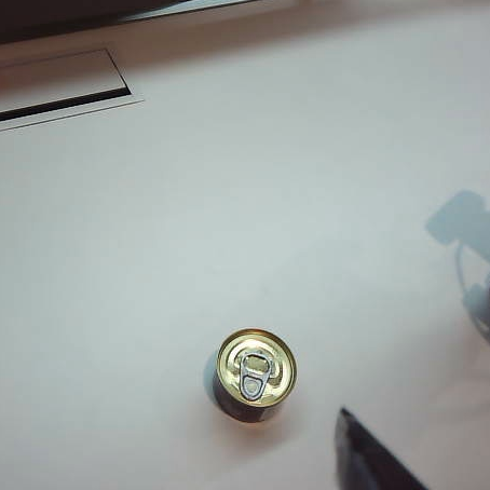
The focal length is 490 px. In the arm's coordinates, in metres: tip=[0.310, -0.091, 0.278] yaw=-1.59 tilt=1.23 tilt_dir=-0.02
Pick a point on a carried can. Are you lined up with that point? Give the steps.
Carried can: pixel (255, 377)
Spot straight below the gripper: below the image
Offset right in the image ≈ 0.051 m
Offset up in the image ≈ 0.110 m
Image right, in the arm's axes = (cos(yaw), sin(yaw)) = (cos(-1.59), sin(-1.59)) = (-0.019, -1.000)
Image up, in the arm's axes = (-sin(yaw), cos(yaw)) = (1.000, -0.019)
Move = offset right · image right + offset up · image up = 0.051 · (-0.019, -1.000) + 0.110 · (1.000, -0.019) = (0.109, -0.053) m
Target = tip + move = (0.310, -0.091) + (0.109, -0.053) = (0.419, -0.144) m
Distance to move = √(0.109² + (-0.053)²) = 0.121 m
Lined up (within 0.02 m)? 0.121 ≥ 0.02, so no
